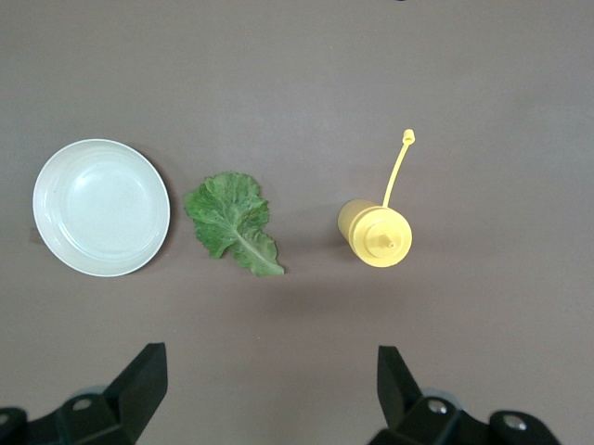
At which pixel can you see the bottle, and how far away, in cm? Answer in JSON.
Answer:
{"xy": [373, 235], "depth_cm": 36.1}

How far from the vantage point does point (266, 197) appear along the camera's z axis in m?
0.532

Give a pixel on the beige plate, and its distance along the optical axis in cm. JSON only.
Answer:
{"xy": [103, 207], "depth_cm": 53.1}

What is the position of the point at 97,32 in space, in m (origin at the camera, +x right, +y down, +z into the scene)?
(-0.286, -0.272, 0.505)

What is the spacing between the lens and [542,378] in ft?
1.841

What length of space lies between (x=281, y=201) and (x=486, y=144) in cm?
30.9

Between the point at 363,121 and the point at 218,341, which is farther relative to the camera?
the point at 218,341

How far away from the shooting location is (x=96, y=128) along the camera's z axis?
1.711 ft

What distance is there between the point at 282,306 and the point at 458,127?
37.0cm

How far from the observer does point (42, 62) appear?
51.1cm

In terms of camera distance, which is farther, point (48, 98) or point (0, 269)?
point (0, 269)

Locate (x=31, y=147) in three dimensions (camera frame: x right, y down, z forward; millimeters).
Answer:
(-397, -113, 526)

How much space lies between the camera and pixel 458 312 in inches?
21.61

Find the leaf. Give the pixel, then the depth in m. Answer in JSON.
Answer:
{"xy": [233, 223], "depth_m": 0.515}

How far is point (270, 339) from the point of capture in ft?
1.836

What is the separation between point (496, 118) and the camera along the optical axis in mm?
511

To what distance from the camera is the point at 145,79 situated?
1.679 feet

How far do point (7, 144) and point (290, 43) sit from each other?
440mm

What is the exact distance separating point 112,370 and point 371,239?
479 millimetres
